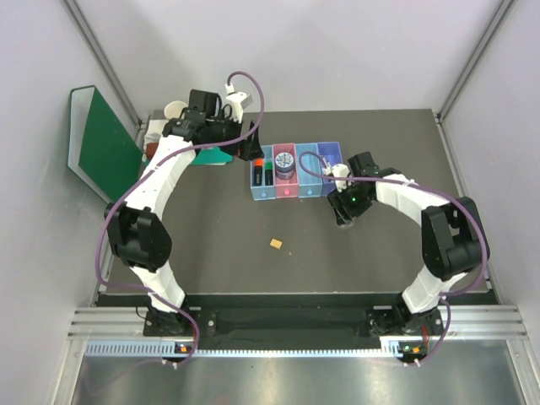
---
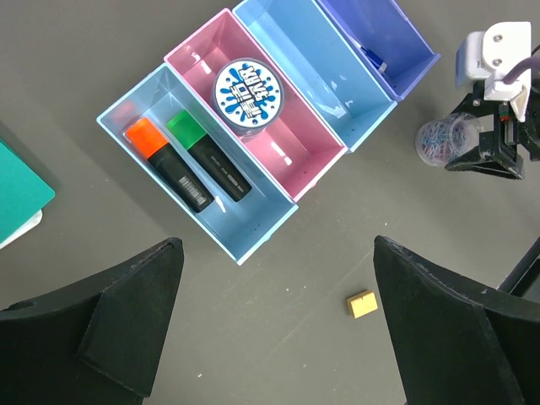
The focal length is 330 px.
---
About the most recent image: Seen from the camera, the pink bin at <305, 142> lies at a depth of 36.6 cm.
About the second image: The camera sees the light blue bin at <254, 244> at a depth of 29.1 cm.
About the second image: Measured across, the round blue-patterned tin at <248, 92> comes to 6.2 cm.
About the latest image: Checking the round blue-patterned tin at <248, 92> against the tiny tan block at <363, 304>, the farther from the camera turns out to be the tiny tan block.
